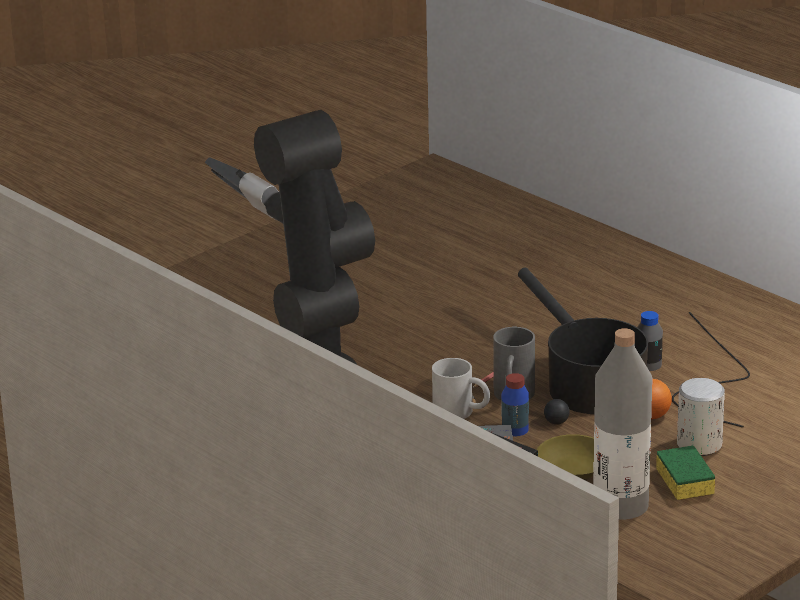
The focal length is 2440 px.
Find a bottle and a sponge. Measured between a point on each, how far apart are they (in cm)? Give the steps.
Bottle: pixel (653, 339), depth: about 421.8 cm
Sponge: pixel (685, 472), depth: about 389.3 cm
Difference in the image plane: about 20.8 cm
Depth difference = 421.8 - 389.3 = 32.5 cm
Distance = sqrt(difference in the image plane^2 + depth difference^2) = sqrt(20.8^2 + 32.5^2) = 38.6 cm
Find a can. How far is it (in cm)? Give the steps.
Location: (701, 415)
Edge pixels: (698, 451), (702, 378)
Apparent size = sqrt((702 - 698)^2 + (451 - 378)^2) = 73 px
Physical size: about 11.9 cm
Depth = focal length * physical size / apparent size = 2440 * 11.9 / 73 = 397.8 cm
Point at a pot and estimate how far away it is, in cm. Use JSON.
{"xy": [578, 349], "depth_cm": 424.4}
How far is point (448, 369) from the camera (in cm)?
414.3
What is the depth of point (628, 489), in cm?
381.5
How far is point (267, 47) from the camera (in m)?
7.315
